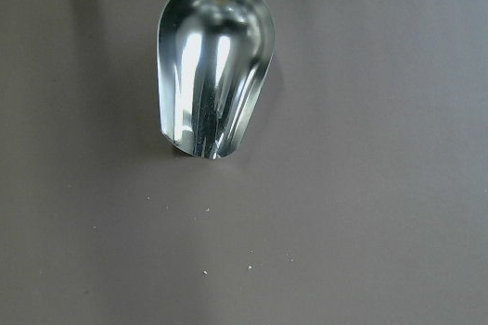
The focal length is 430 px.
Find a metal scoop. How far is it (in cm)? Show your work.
Position in the image: (216, 36)
Opposite edges: (158, 62), (269, 62)
Apparent size = 269 - 158 = 111 px
True size ≈ 9.4 cm
Distance = focal length * true size / apparent size = 430 * 9.4 / 111 = 36.4 cm
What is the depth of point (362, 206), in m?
0.385
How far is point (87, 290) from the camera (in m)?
0.381
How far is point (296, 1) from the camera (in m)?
0.394
